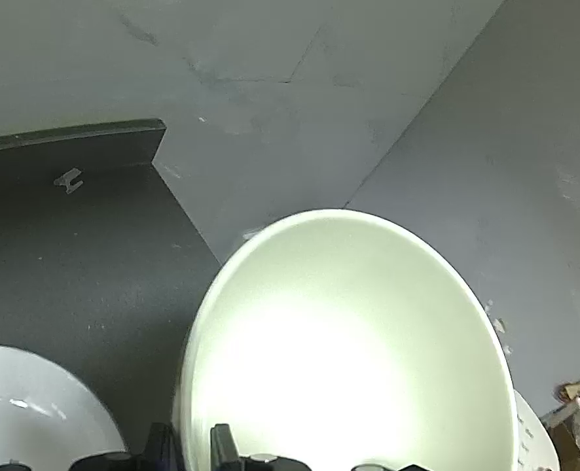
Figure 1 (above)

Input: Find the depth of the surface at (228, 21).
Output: Depth: 43.4 cm.
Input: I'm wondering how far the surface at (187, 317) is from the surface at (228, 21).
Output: It comes to 27.7 cm.
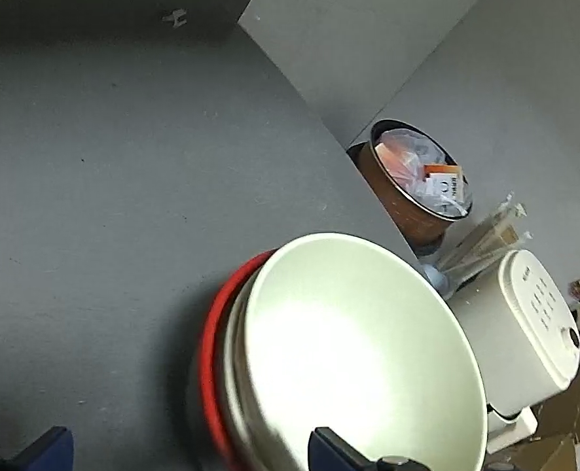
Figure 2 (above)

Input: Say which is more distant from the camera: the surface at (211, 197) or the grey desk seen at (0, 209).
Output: The surface at (211, 197).
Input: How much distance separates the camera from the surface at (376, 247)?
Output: Around 25.9 cm.
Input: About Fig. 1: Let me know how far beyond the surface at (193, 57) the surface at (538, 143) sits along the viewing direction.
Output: Approximately 27.7 cm.
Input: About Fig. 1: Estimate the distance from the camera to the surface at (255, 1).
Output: Estimated at 43.3 cm.
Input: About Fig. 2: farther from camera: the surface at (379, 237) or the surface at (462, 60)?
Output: It would be the surface at (462, 60).
